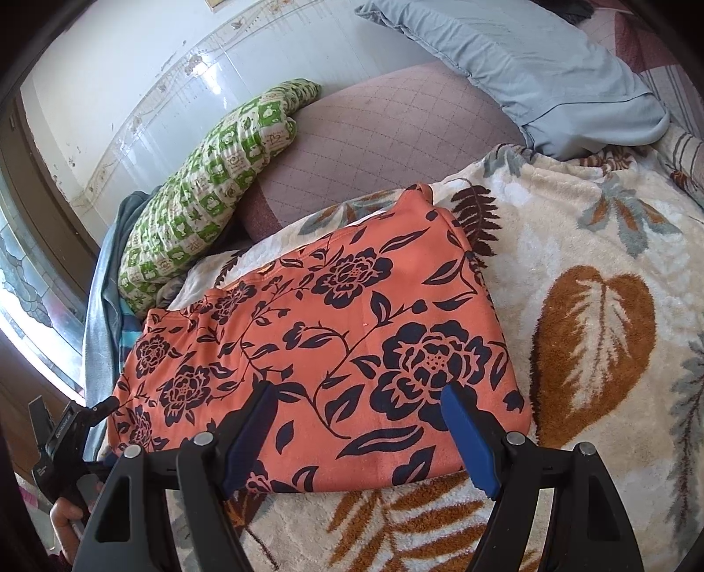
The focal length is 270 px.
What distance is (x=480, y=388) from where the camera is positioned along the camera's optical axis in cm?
13.3

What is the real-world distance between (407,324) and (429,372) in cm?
3.8

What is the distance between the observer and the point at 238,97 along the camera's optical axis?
0.522m

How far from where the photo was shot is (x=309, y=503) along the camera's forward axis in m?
0.146

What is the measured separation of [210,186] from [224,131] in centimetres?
9.7

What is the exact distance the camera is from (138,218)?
441mm

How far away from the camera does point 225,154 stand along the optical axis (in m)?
0.336

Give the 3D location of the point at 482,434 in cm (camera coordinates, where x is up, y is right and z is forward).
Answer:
(-4.0, 4.1, 7.4)

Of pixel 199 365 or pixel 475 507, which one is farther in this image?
pixel 199 365

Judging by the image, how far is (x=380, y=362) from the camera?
171 mm

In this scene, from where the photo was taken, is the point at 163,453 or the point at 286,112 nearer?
the point at 163,453

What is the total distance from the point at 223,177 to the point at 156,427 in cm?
36.8

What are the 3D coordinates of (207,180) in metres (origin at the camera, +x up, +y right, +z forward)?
(0.211, -0.243, 0.353)

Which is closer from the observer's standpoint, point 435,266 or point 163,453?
point 163,453

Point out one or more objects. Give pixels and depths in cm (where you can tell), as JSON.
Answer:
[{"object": "mauve quilted cushion", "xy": [395, 132], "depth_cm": 35.4}, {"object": "pale blue pillow", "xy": [527, 65]}, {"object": "cream leaf-patterned blanket", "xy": [617, 264]}]

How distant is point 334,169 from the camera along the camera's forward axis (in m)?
0.395

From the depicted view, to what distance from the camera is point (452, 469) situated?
121 mm

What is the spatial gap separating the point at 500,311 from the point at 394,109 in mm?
360
